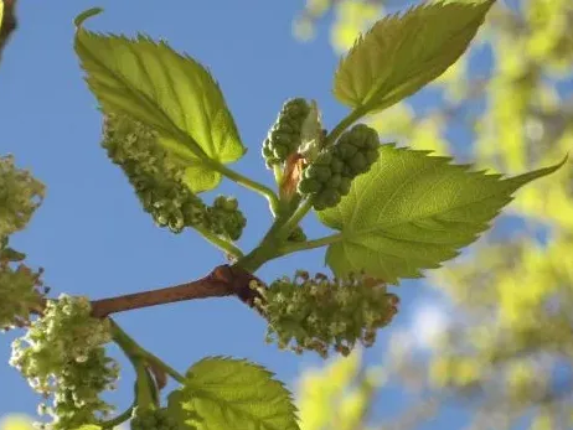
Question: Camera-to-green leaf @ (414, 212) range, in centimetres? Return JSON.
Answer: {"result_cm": 29.4}

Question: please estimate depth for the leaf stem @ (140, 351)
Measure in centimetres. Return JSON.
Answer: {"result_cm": 29.0}

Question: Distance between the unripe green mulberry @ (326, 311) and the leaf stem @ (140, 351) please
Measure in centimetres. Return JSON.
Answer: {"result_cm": 3.8}

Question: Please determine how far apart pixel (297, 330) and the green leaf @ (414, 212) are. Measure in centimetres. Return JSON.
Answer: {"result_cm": 3.7}

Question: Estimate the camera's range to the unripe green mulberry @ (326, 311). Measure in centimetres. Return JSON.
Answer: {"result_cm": 27.1}

